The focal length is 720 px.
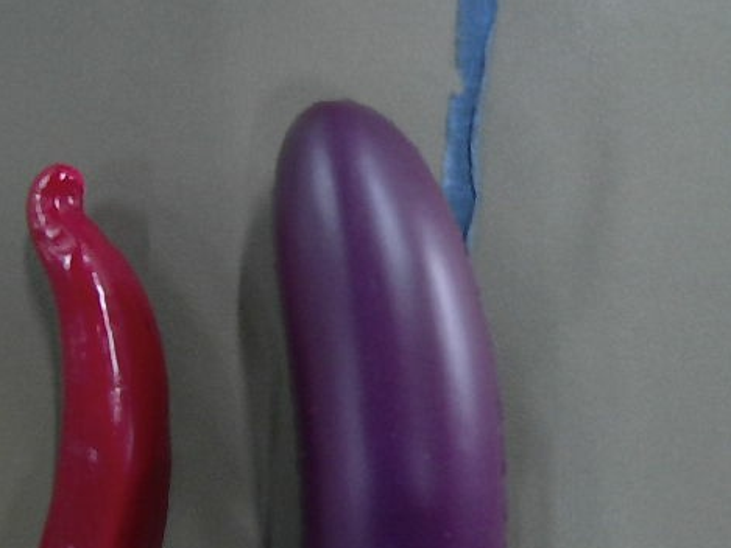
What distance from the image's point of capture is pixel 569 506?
0.563 ft

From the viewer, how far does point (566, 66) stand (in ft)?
0.584

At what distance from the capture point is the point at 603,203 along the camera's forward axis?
176mm

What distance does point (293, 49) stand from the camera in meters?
0.177

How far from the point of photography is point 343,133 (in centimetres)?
14.7

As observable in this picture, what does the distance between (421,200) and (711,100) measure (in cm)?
8.6

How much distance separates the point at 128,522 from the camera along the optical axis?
148 millimetres

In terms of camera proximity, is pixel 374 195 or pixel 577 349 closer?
pixel 374 195

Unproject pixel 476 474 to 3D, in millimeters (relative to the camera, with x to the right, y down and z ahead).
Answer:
(20, 36, 131)

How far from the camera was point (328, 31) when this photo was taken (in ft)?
0.582

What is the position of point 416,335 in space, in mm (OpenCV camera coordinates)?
(9, 11, 133)

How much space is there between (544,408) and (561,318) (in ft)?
0.073

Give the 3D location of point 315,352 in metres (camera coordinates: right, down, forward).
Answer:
(-0.009, 0.015, 0.138)

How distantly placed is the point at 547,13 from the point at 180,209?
0.101 m

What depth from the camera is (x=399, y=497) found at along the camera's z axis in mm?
128

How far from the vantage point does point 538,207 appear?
0.577 ft

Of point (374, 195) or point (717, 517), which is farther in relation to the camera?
point (717, 517)

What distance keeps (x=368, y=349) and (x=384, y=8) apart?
0.091 m

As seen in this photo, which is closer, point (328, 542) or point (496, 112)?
point (328, 542)

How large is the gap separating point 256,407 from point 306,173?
0.060 meters

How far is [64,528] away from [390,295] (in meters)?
0.082
